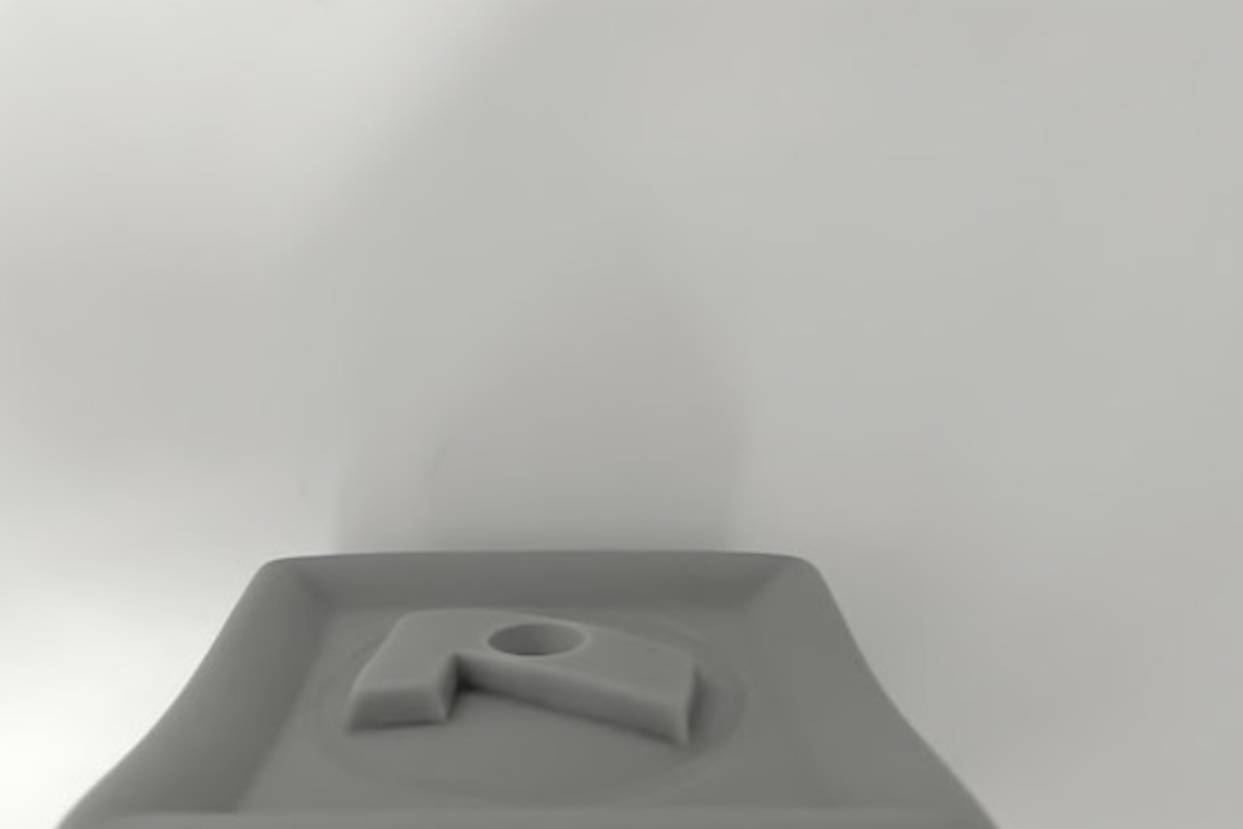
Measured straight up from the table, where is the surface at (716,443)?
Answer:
0.0 in
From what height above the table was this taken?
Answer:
4.7 in
